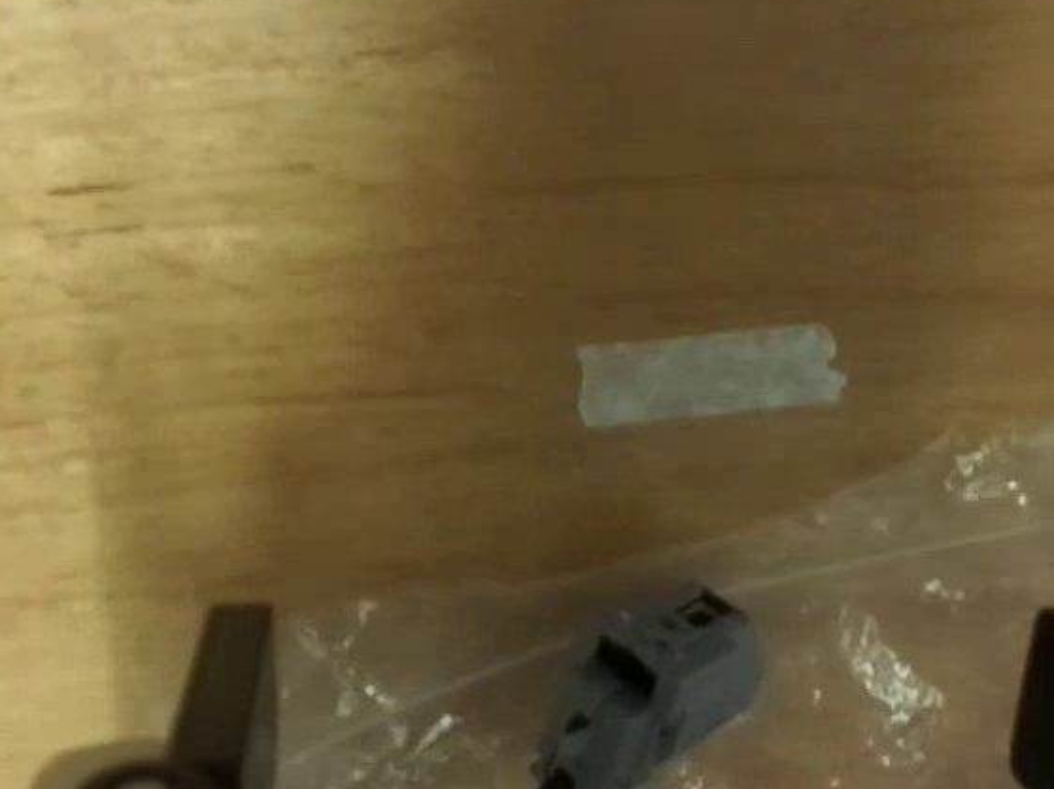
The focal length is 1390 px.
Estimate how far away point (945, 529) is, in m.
0.225
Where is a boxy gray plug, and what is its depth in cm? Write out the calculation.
Position in the image: (671, 671)
Edge pixels: (534, 767), (743, 615)
Apparent size = √((743 − 534)² + (767 − 615)²) = 258 px
Actual size ≈ 4.1 cm
Depth = focal length × actual size / apparent size = 1390 × 4.1 / 258 = 22.1 cm
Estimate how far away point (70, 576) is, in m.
0.223
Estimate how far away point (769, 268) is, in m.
0.213
